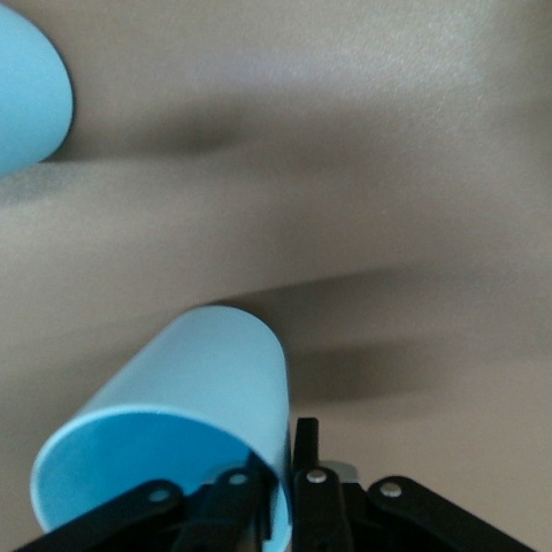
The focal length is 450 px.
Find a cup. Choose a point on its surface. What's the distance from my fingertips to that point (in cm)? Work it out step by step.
Where the fingertips would meet: at (289, 439), depth ≈ 16.4 cm
Cup: at (199, 399), depth ≈ 12.5 cm
Forward = object depth - fingertip depth = 12.5 - 16.4 = -3.9 cm
Right of the fingertips ≈ -2.3 cm
Down from the fingertips ≈ -2.5 cm
Distance = √(forward² + right² + down²) = √((-3.9)² + (-2.3)² + (-2.5)²) = 5.2 cm
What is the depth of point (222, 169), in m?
0.178
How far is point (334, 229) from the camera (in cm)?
18.4
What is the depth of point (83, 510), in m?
0.145
